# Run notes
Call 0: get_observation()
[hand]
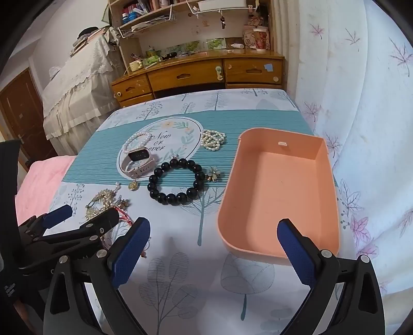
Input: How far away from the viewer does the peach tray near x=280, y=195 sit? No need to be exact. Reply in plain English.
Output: From the lens, the peach tray near x=280, y=195 is about 199mm away.
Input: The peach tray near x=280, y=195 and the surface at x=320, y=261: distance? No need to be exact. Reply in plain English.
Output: Straight-line distance, the peach tray near x=280, y=195 to the surface at x=320, y=261: 148mm.
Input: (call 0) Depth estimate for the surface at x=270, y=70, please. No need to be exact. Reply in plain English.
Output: The range from the camera to the surface at x=270, y=70 is 702mm.
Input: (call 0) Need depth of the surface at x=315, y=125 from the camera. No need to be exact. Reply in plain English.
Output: The surface at x=315, y=125 appears at a camera distance of 440mm.
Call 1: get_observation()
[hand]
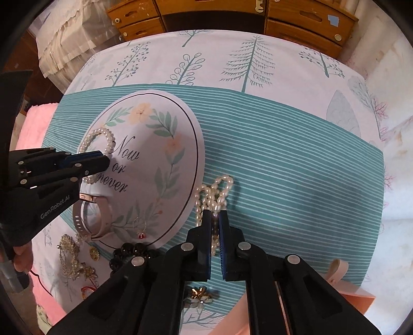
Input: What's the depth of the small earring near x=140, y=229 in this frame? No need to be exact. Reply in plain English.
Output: The small earring near x=140, y=229 appears at a camera distance of 126mm.
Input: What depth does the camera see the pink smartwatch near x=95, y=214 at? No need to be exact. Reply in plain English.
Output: The estimated depth of the pink smartwatch near x=95, y=214 from the camera is 135mm.
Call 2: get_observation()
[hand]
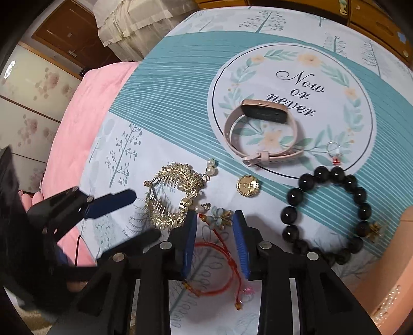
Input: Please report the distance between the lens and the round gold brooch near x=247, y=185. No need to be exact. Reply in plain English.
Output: The estimated depth of the round gold brooch near x=247, y=185 from the camera is 135mm.
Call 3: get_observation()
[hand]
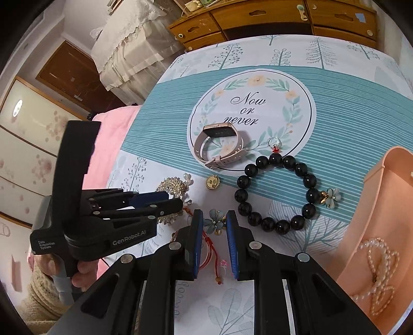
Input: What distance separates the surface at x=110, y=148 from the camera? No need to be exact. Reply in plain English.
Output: The surface at x=110, y=148 appears at a camera distance of 720mm.
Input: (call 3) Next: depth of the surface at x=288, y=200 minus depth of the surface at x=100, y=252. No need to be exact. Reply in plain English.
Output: The surface at x=288, y=200 is more remote from the camera than the surface at x=100, y=252 by 68mm.
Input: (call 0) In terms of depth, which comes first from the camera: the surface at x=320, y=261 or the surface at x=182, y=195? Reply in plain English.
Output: Between the surface at x=320, y=261 and the surface at x=182, y=195, the one more in the foreground is the surface at x=320, y=261.
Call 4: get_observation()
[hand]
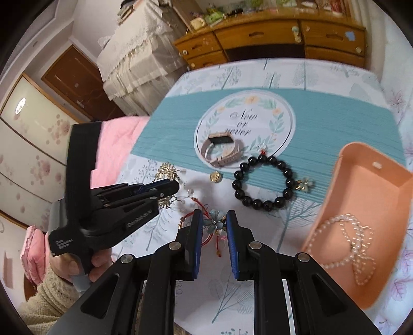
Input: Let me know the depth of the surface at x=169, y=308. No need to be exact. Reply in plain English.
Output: The estimated depth of the surface at x=169, y=308 from the camera is 43mm.
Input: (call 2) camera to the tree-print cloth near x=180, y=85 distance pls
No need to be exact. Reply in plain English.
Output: As far as I can tell, the tree-print cloth near x=180, y=85 is 195mm from the camera.
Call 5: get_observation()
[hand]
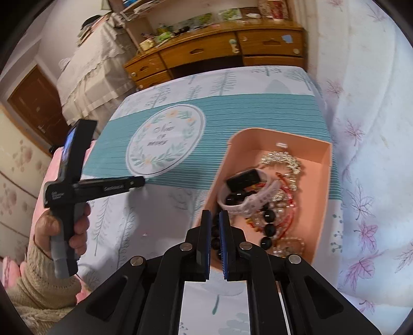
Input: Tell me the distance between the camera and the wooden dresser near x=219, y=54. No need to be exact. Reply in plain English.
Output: The picture puts the wooden dresser near x=219, y=54 at a depth of 690mm.
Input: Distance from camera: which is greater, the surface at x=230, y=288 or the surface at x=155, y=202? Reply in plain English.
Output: When the surface at x=230, y=288 and the surface at x=155, y=202 are compared by camera distance, the farther is the surface at x=155, y=202.
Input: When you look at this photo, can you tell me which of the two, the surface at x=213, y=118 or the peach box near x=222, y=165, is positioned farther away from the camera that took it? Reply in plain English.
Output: Of the surface at x=213, y=118 and the peach box near x=222, y=165, the one farther from the camera is the surface at x=213, y=118.
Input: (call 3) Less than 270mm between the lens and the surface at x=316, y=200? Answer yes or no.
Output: Yes
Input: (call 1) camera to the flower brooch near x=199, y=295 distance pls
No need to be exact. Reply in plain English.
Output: The flower brooch near x=199, y=295 sits 108mm from the camera.
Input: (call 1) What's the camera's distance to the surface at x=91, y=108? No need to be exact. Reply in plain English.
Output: Relative to the camera, the surface at x=91, y=108 sits at a depth of 171mm.
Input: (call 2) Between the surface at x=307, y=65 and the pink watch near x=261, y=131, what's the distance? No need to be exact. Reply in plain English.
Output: The vector from the surface at x=307, y=65 to the pink watch near x=261, y=131 has a length of 118mm.
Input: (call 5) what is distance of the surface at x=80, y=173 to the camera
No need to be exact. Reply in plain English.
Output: The estimated depth of the surface at x=80, y=173 from the camera is 137mm.
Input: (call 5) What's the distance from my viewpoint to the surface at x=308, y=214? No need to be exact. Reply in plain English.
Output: The scene depth at the surface at x=308, y=214 is 171mm.
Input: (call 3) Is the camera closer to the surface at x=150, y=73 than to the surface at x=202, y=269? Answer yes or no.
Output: No
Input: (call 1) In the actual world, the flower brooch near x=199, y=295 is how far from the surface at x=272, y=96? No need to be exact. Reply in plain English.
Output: Going straight from the flower brooch near x=199, y=295 to the surface at x=272, y=96 covers 202mm.
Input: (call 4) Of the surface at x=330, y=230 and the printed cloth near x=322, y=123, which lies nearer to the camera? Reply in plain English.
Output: Of the two, the surface at x=330, y=230 and the printed cloth near x=322, y=123, the one nearest the camera is the surface at x=330, y=230.
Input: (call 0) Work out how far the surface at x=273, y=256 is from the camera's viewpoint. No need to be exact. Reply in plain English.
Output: The z-distance from the camera to the surface at x=273, y=256 is 117mm.
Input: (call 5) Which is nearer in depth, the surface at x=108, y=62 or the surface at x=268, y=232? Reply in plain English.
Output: Between the surface at x=108, y=62 and the surface at x=268, y=232, the one closer to the camera is the surface at x=268, y=232.
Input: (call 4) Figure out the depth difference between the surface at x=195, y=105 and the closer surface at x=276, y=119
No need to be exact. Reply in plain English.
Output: How much farther the surface at x=195, y=105 is than the surface at x=276, y=119 from the camera: 127mm.
